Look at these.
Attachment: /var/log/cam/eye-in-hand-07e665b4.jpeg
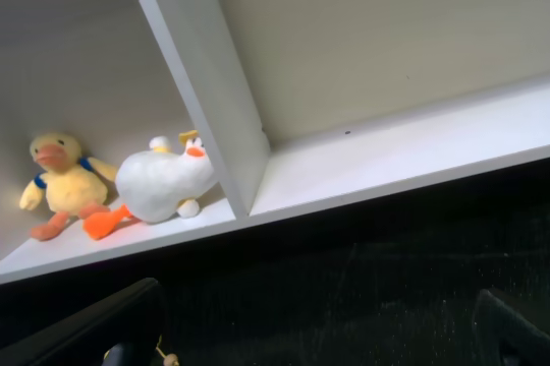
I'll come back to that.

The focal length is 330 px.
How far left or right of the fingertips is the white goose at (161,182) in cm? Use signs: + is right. -16.5
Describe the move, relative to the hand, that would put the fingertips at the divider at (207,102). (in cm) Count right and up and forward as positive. -10.6, +0.0, +21.8
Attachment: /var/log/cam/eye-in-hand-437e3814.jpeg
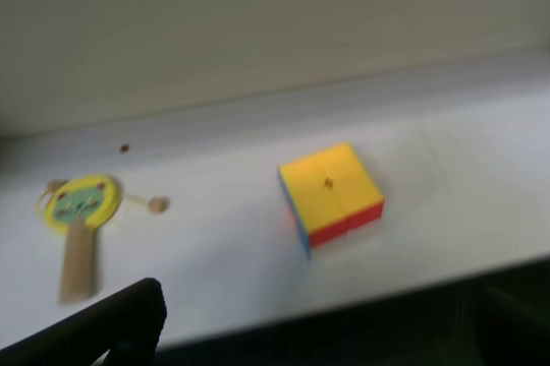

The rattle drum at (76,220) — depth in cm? 24.4
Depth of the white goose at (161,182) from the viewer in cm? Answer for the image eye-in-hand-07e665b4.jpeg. 33.0
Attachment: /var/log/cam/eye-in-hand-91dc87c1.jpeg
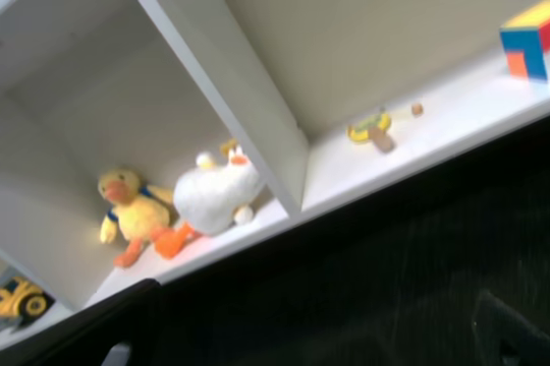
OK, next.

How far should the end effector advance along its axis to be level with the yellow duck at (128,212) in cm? 29.9
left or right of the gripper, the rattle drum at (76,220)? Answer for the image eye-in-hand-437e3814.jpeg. left
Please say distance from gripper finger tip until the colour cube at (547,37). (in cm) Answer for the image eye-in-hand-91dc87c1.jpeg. 29.6
